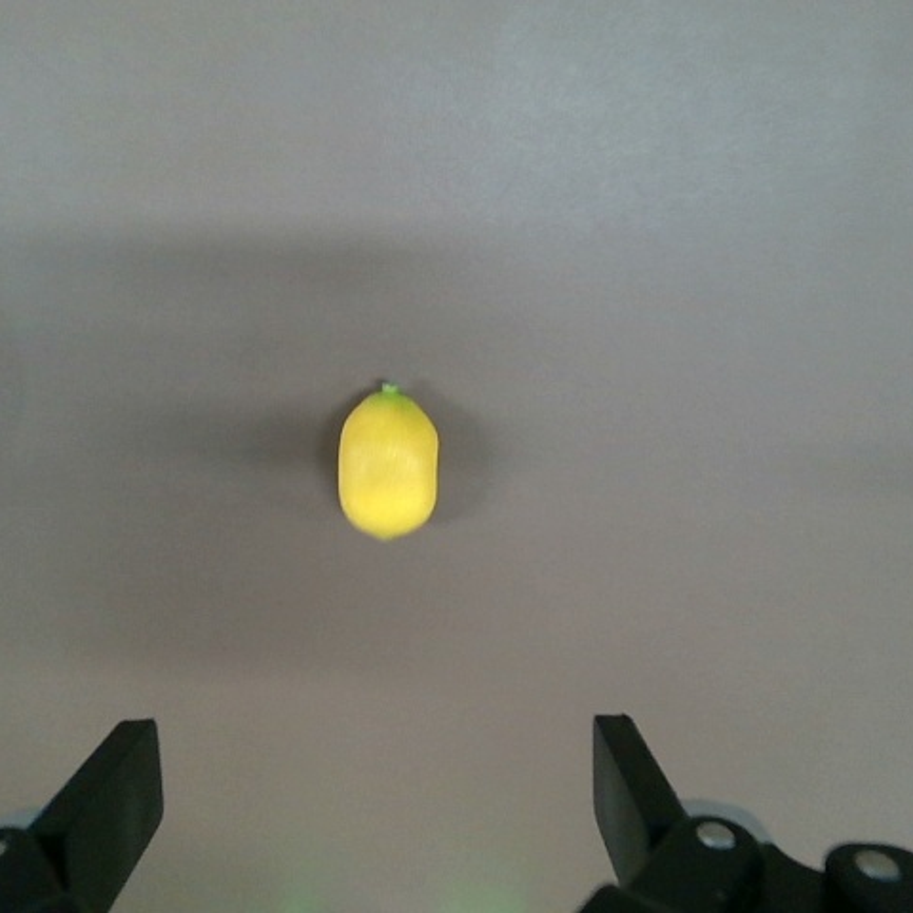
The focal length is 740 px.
**Question:** Along the line the hand is pointing, how far ahead of the fingertips does the lemon at (x=390, y=438) lie? Give it in inches.
**Answer:** ~10.0 inches.

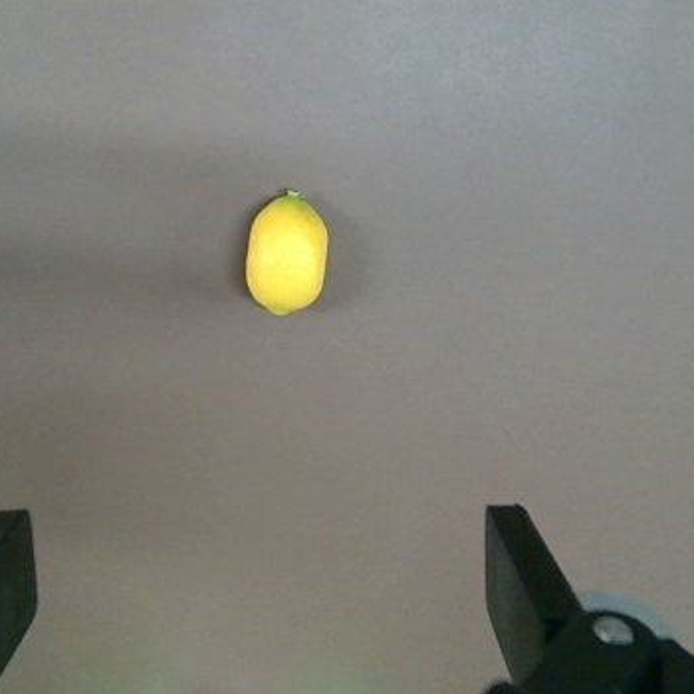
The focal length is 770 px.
**Question:** Along the line the hand is pointing, how far ahead of the fingertips does the lemon at (x=288, y=234) lie? Give it in inches.
**Answer:** ~15.3 inches.

